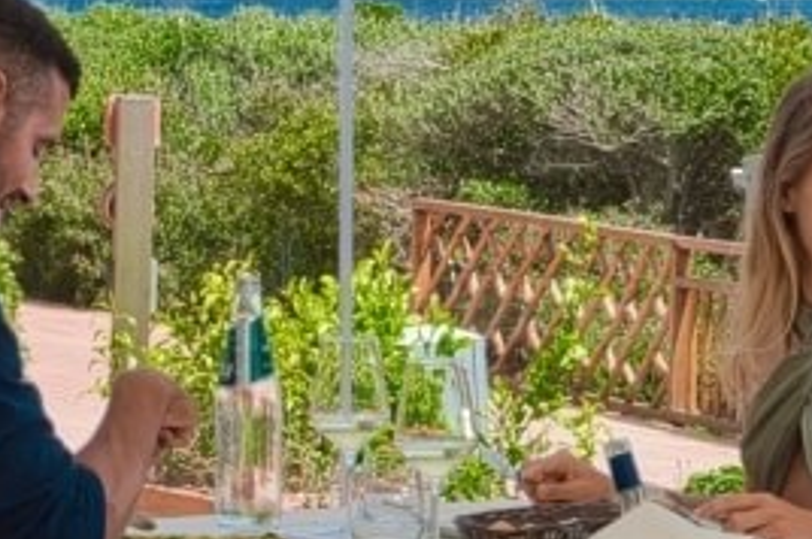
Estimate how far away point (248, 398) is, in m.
4.262
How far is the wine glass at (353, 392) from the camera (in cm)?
423.8
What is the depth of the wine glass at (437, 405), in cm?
415.6
